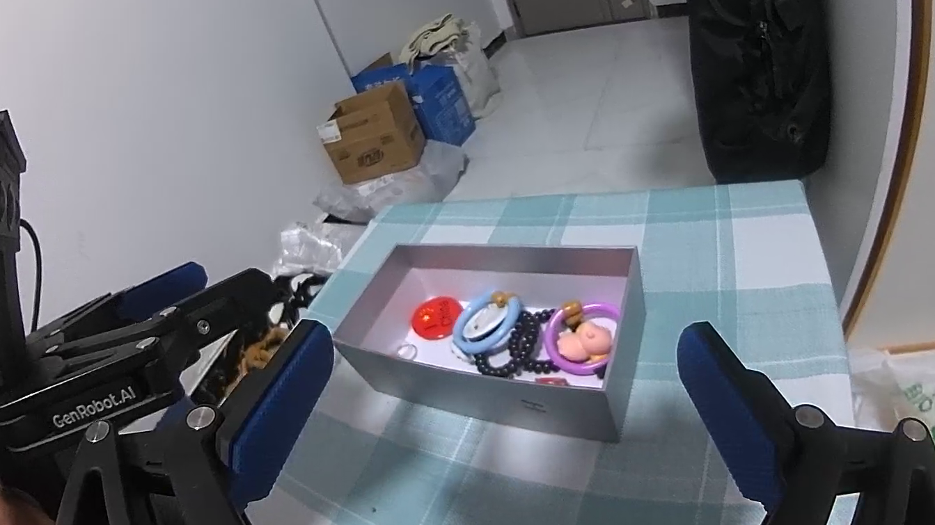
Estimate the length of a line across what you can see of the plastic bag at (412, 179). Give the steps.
True span ≈ 44.9 cm
Edges: (334, 214), (465, 157)
Span in pixels = √((465 - 334)² + (214 - 157)²) = 143 px
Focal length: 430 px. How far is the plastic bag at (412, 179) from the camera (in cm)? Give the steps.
Depth = focal length · true span / span in pixels = 430 · 44.9 / 143 = 135.0 cm
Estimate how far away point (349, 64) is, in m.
1.412
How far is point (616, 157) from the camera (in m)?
1.216
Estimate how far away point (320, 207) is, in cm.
127.0
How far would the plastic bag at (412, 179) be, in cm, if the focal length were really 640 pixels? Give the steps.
Depth = focal length · true span / span in pixels = 640 · 44.9 / 143 = 201.0 cm
